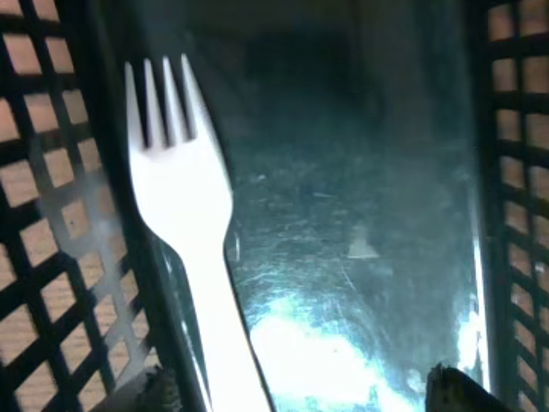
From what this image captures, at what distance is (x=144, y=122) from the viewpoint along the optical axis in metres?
0.145

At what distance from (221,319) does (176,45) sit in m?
0.084

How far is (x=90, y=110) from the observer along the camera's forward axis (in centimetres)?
13.4

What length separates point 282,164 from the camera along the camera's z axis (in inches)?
5.73

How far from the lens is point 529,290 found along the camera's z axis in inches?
5.09

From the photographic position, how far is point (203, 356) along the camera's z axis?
0.164 meters

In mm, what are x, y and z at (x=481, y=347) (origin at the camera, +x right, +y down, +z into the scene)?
(68, 47, 159)

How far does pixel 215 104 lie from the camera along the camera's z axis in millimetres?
142

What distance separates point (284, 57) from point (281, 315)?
79 millimetres

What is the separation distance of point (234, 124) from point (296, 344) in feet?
0.241

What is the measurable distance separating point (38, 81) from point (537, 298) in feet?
0.435

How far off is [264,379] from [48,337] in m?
0.083

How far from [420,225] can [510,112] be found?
0.139ft

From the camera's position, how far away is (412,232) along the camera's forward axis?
15.0 cm

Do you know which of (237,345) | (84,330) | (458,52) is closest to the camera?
(84,330)

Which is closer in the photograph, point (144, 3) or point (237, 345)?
point (144, 3)

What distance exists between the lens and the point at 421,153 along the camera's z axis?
0.470 feet

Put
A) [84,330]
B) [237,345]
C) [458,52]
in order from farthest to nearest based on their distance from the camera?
[237,345]
[458,52]
[84,330]

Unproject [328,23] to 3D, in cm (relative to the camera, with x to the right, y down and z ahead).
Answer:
(1.5, -4.9, 13.5)

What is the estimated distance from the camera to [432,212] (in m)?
0.148

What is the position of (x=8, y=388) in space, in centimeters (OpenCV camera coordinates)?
(-4.7, 3.3, 8.9)

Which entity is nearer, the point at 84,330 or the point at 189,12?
the point at 84,330

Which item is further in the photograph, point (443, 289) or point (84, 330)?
point (443, 289)
